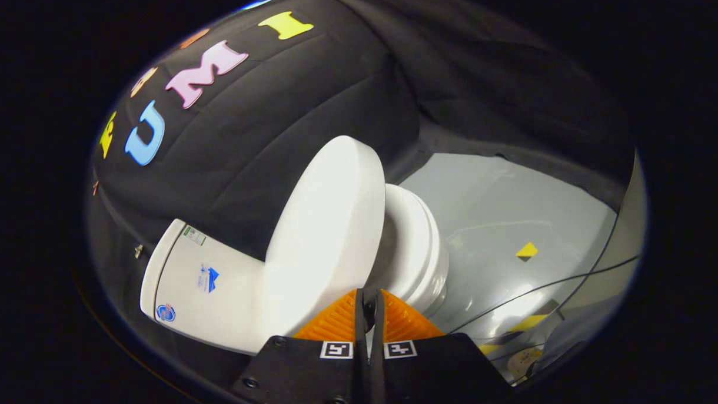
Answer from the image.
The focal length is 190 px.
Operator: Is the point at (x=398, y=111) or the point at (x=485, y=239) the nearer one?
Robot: The point at (x=485, y=239)
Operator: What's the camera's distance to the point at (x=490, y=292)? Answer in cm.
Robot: 34.8 centimetres
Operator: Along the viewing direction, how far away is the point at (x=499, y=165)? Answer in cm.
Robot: 62.0 centimetres
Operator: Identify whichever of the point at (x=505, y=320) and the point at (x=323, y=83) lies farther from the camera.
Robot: The point at (x=323, y=83)
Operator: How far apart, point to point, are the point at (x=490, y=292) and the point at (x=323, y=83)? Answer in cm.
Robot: 100.1 centimetres
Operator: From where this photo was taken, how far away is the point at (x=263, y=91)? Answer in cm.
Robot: 57.5 centimetres
